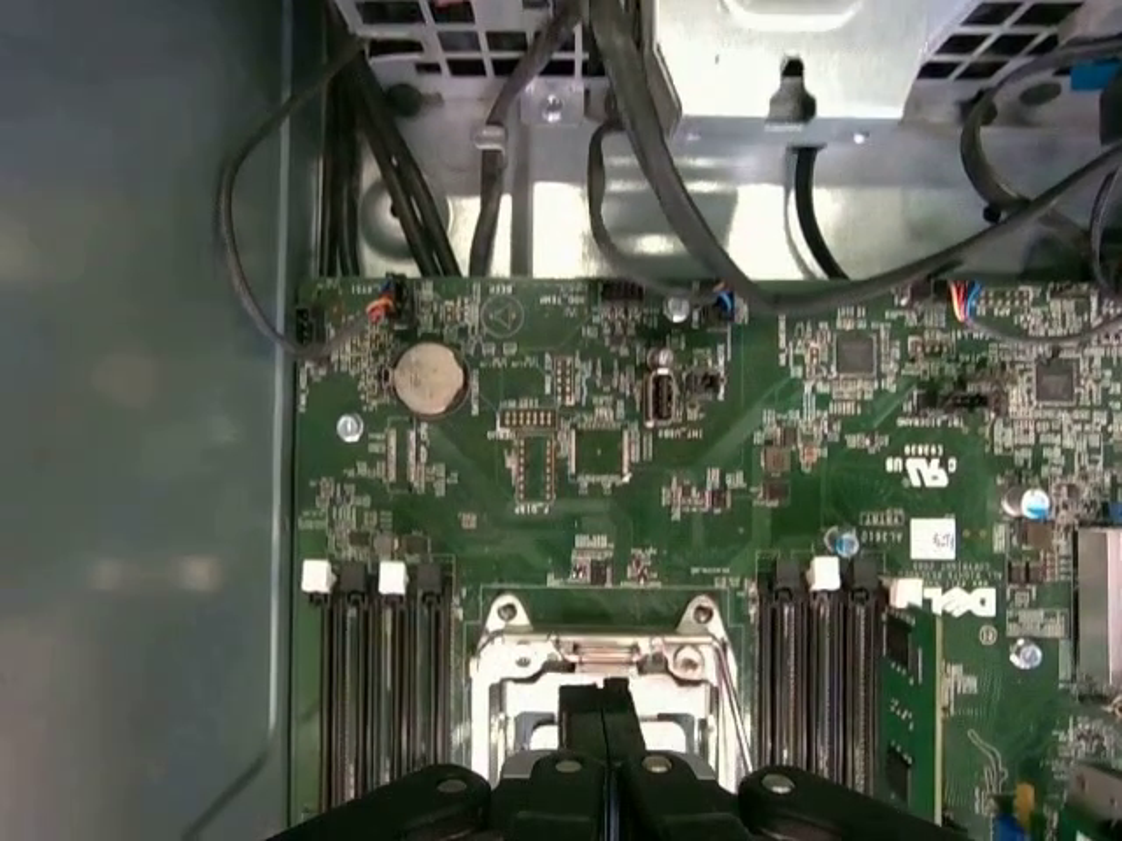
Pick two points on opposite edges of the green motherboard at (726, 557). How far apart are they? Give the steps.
Physical span ≈ 22.7 cm
Edges: (295, 550), (1108, 564)
Apparent span = √((1108 − 295)² + (564 − 550)²) = 813 px
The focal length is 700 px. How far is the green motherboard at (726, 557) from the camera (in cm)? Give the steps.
Depth = focal length × physical span ÷ apparent span = 700 × 22.7 ÷ 813 = 19.5 cm
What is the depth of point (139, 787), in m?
0.13
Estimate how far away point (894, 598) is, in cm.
18.0
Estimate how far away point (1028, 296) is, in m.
0.20
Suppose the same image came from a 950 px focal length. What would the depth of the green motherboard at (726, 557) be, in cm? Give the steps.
Depth = focal length × physical span ÷ apparent span = 950 × 22.7 ÷ 813 = 26.5 cm
